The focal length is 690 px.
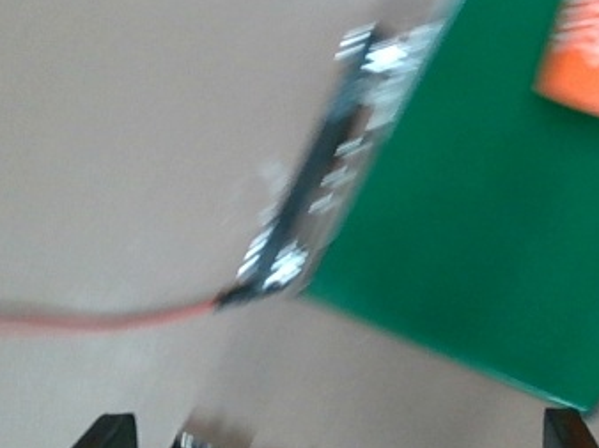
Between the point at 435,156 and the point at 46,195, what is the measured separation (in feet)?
0.708

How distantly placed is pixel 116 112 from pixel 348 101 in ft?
0.425

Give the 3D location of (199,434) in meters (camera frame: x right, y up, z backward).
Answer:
(-0.058, -0.124, -0.428)

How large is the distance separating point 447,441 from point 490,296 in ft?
0.481

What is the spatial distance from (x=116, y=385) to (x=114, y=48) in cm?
19.4

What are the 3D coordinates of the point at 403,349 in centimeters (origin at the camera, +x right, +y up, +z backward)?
(6.0, -7.1, -39.3)

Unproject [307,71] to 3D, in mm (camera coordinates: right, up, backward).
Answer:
(4, 77, -343)

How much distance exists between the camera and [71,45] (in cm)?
35.3

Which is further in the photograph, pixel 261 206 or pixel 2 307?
pixel 2 307

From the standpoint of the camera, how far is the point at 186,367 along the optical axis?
41.2 centimetres

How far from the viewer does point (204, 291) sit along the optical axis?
0.393m

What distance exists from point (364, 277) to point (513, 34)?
0.122m

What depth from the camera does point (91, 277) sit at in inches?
15.67

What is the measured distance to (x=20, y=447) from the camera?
0.444 meters

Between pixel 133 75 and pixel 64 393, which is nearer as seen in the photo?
pixel 133 75

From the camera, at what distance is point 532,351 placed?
1.012 ft

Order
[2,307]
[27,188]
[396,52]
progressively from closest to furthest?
[396,52] → [27,188] → [2,307]

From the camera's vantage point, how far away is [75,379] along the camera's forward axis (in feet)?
1.386

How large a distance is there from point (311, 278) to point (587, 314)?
0.124 meters

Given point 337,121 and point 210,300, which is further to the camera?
point 210,300

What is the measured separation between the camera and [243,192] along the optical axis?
37.0cm

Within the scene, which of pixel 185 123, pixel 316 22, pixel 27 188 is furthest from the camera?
pixel 27 188

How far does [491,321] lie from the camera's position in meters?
0.306
